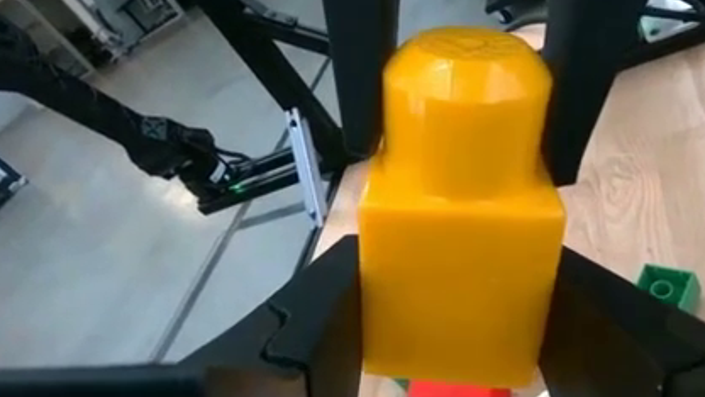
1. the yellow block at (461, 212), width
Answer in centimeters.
Close to 3 centimetres.
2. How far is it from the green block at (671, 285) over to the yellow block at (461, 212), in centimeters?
Estimated: 32 centimetres.
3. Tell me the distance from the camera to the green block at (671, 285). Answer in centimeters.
Around 35 centimetres.
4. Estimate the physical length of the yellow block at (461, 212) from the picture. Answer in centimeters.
6 centimetres end to end.
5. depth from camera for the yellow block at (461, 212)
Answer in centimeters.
Somewhere near 8 centimetres.
